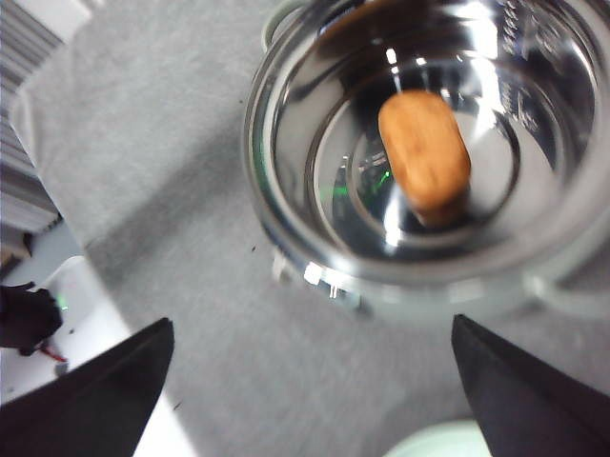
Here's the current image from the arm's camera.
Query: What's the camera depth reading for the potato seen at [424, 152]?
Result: 29.1 cm.
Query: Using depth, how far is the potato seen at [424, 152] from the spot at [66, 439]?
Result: 26.0 cm.
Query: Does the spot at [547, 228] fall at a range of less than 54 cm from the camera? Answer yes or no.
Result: Yes.
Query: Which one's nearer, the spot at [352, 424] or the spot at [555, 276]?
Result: The spot at [555, 276].
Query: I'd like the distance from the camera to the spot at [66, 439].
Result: 7.7 cm.
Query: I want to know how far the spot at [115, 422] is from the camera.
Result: 9.3 cm.
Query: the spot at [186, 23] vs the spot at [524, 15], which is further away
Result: The spot at [186, 23].
